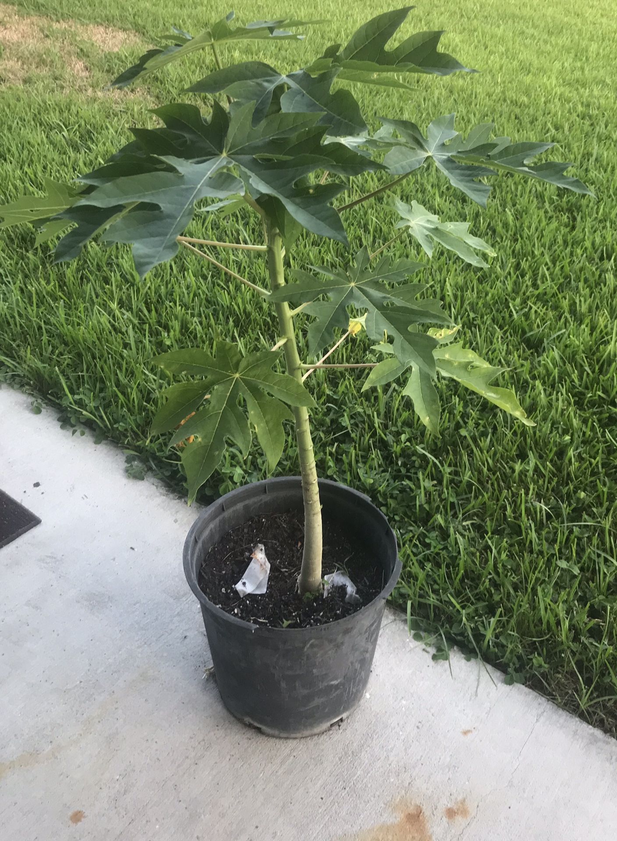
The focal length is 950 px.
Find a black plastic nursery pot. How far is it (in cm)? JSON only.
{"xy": [292, 656], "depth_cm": 124.9}
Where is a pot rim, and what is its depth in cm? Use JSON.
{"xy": [267, 627], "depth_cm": 121.4}
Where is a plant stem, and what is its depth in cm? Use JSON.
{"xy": [300, 431], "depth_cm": 122.0}
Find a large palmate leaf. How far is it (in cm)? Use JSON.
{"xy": [205, 173], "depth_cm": 91.6}
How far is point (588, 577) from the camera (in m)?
1.53
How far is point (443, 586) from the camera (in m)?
1.53
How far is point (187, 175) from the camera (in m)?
0.91
